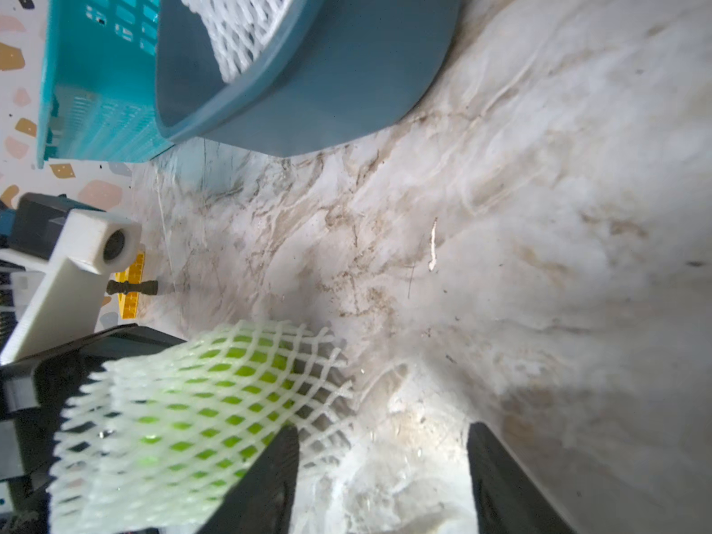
Distance from the claw tips to the teal basket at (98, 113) is estimated at 11.8 inches.
The side offset from the fingertips to the dark blue bin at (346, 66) works out to 0.5 inches left.
For pointing at the dark blue bin, the required shift in the wrist image is up.
Ignoring sideways offset, the dark blue bin is ahead of the fingertips along the approach axis by 2.0 inches.
